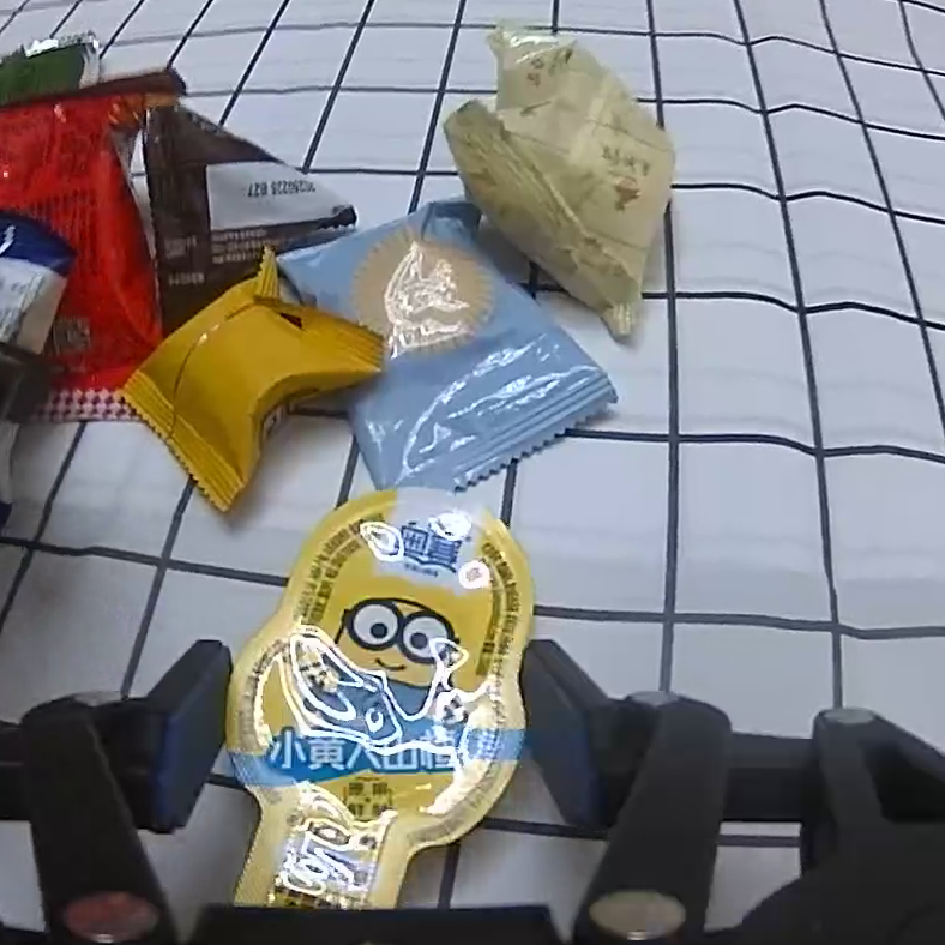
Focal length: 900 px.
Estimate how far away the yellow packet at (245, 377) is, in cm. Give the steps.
Real size ~ 5.1 cm
Edge pixels: (170, 448), (320, 309)
Size in pixels = sqrt((320 - 170)**2 + (448 - 309)**2) = 205 px
Distance = focal length * real size / size in pixels = 900 * 5.1 / 205 = 22.4 cm
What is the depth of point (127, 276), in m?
0.235
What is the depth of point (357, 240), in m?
0.237
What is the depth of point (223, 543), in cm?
20.9
